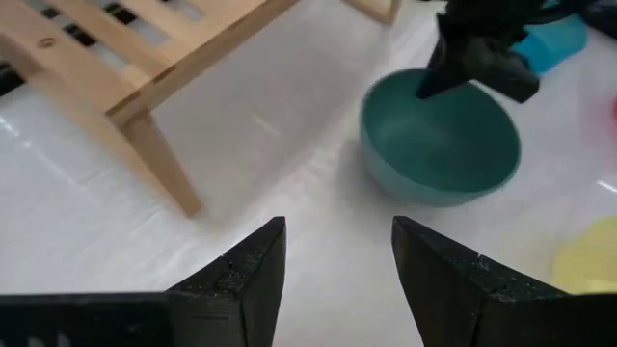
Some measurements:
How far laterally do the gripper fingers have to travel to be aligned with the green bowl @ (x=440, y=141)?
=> 13cm right, approximately.
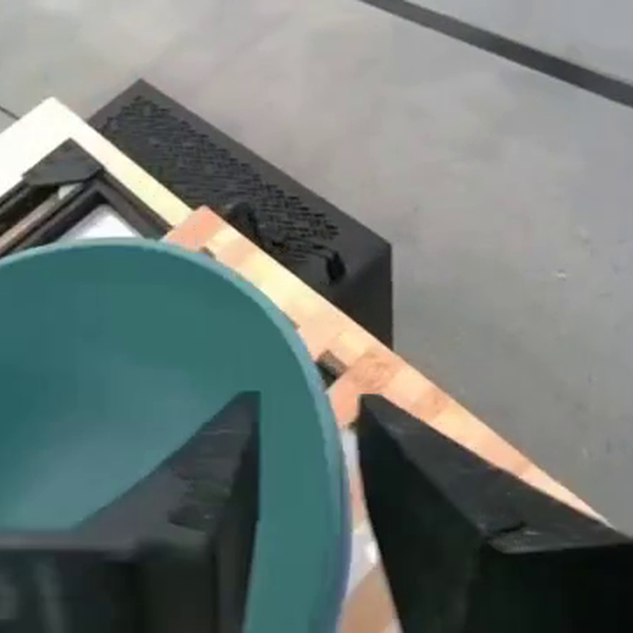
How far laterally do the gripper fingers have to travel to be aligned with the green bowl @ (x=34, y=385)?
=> 8cm left, approximately.
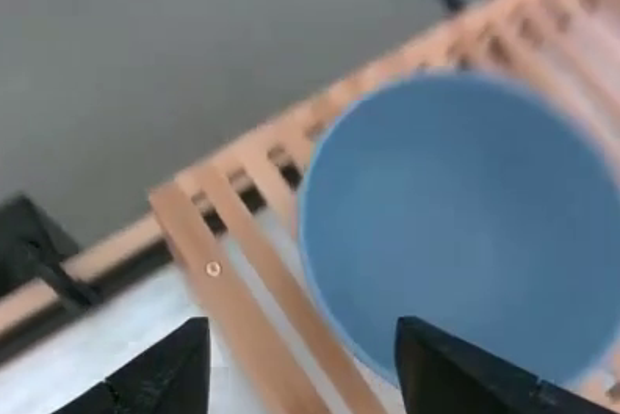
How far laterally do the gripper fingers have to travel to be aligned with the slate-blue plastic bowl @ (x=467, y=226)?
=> 10cm right, approximately.
